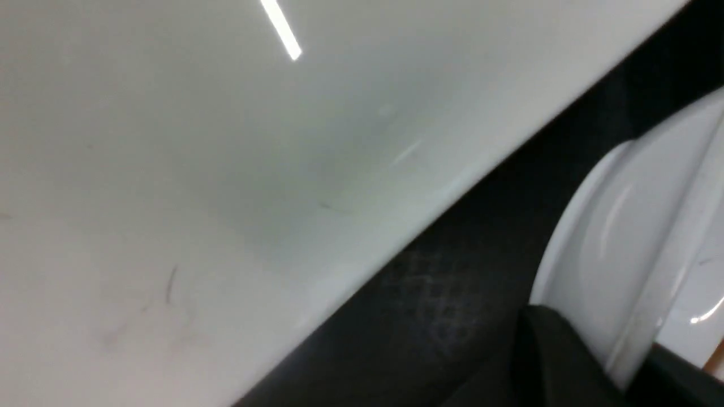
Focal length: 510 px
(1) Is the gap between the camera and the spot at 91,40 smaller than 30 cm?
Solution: yes
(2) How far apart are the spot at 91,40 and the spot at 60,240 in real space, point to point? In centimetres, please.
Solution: I get 4.9 cm.
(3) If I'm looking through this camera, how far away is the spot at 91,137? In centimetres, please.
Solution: 12.0 cm, roughly.
